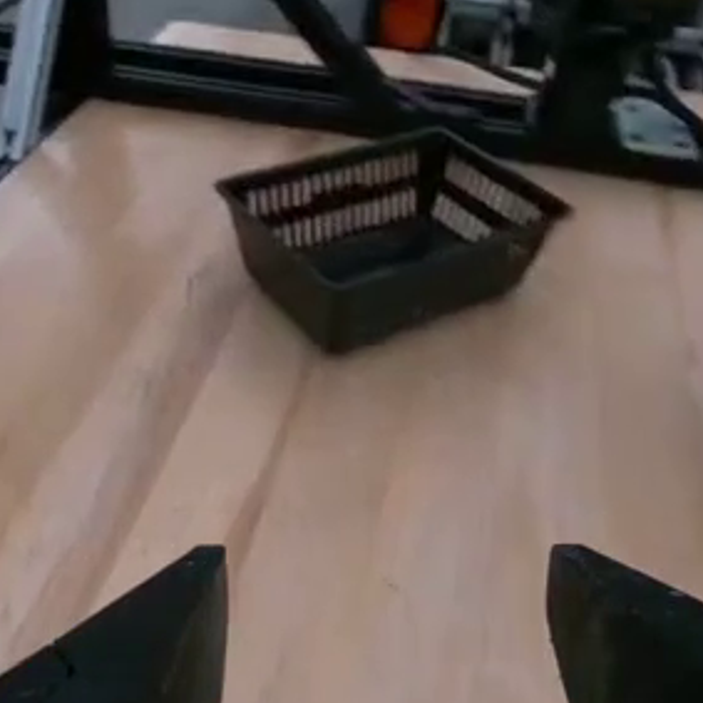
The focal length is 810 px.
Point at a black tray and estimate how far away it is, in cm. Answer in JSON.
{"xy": [391, 227], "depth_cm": 48.3}
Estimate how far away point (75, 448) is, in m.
0.35
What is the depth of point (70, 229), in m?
0.48
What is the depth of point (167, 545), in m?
0.32
